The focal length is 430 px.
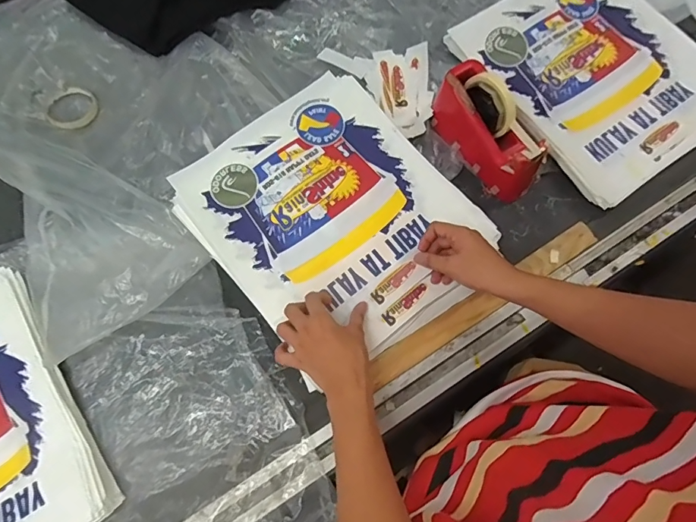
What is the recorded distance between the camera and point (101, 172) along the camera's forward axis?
2.217ft

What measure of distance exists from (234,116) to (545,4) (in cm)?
57.5

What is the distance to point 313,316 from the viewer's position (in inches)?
21.44

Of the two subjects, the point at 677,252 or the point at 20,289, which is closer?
the point at 20,289

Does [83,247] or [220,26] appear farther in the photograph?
[220,26]

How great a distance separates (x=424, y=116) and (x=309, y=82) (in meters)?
0.215

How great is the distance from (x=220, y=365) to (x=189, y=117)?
41.8 centimetres

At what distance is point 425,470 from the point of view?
1.757 feet

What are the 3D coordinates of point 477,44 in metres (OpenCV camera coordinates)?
(0.220, -0.370, 0.737)

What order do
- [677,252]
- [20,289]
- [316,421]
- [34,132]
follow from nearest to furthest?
[316,421]
[20,289]
[34,132]
[677,252]

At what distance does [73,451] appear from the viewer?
22.33 inches

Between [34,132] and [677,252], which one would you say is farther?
[677,252]

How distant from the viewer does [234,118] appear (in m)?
0.736

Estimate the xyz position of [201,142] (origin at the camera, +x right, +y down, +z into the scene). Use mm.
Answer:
(-248, -201, 730)

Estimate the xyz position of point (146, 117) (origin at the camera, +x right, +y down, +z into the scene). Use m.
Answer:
(-0.342, -0.245, 0.735)

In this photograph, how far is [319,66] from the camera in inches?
30.21

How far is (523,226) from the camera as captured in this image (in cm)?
67.3

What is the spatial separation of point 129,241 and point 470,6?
0.724m

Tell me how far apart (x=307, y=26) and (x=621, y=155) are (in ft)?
1.901

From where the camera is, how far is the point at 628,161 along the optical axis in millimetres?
676

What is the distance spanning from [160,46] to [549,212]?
2.387 ft

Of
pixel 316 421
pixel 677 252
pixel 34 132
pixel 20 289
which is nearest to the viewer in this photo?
pixel 316 421

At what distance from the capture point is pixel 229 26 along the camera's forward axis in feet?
2.528
